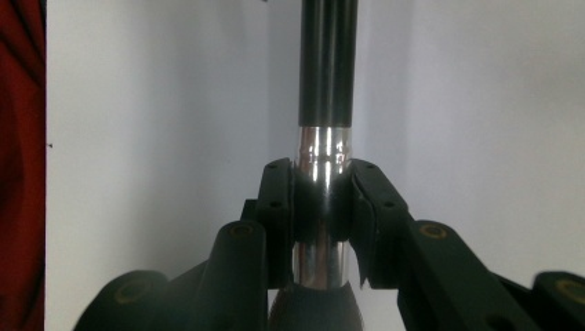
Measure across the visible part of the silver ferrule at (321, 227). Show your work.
Real span ≈ 4.4 cm
Edges: (321, 289), (323, 127)
Span in pixels = √((323 − 321)² + (289 − 127)²) = 162 px
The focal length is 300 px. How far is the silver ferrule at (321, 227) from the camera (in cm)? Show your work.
Depth = focal length × real span ÷ span in pixels = 300 × 4.4 ÷ 162 = 8.1 cm
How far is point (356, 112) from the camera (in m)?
0.15
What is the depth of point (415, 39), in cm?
14.3
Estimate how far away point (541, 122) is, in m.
0.14
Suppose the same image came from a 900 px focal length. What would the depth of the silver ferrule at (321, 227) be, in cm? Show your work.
Depth = focal length × real span ÷ span in pixels = 900 × 4.4 ÷ 162 = 24.4 cm
